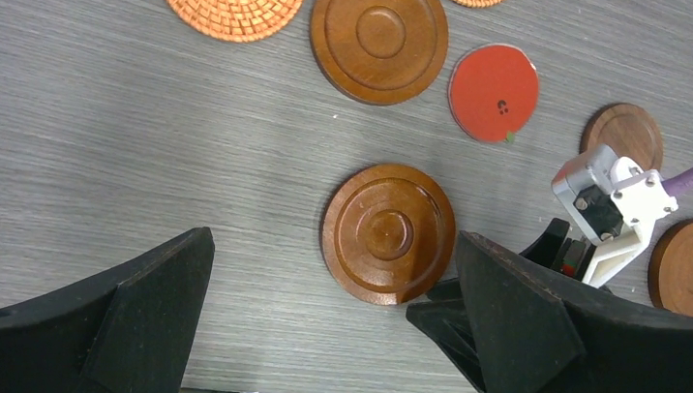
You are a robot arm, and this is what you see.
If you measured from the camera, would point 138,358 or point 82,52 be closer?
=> Point 138,358
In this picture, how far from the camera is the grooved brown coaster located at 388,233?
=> 0.327m
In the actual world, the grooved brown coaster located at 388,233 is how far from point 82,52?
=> 0.249m
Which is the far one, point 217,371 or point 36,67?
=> Point 217,371
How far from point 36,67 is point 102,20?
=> 0.051m
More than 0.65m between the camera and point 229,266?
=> No
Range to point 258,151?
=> 0.304m
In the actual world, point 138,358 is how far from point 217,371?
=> 0.233m
